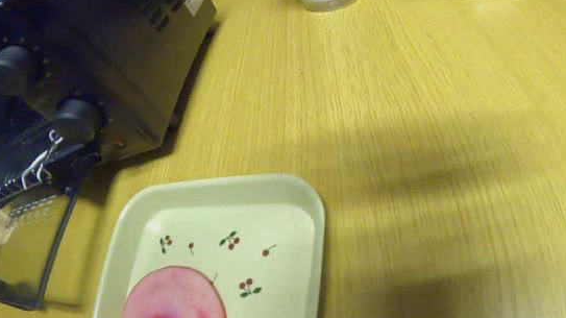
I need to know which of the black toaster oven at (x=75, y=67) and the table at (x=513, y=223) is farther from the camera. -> the black toaster oven
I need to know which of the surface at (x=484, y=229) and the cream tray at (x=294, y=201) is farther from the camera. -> the cream tray at (x=294, y=201)
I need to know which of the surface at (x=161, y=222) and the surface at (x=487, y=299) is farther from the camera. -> the surface at (x=161, y=222)
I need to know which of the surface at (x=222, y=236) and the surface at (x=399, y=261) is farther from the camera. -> the surface at (x=222, y=236)
